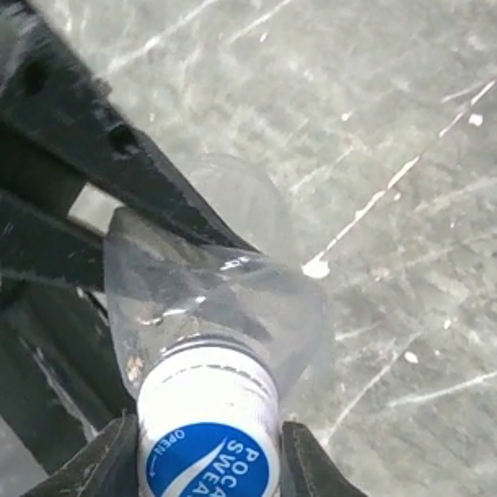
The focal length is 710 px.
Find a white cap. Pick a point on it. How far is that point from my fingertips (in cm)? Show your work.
Where the fingertips would meet: at (208, 432), depth ≈ 14.9 cm
White cap: at (206, 400), depth ≈ 13.1 cm
Ahead = object depth − fingertip depth = 13.1 − 14.9 = -1.8 cm
Right of the fingertips ≈ 0.0 cm
Down from the fingertips ≈ -0.8 cm
Total distance = √(ahead² + right² + down²) = √((-1.8)² + 0.0² + (-0.8)²) = 2.0 cm
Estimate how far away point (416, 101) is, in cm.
41.6
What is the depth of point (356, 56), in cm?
42.6
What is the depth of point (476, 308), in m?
0.413
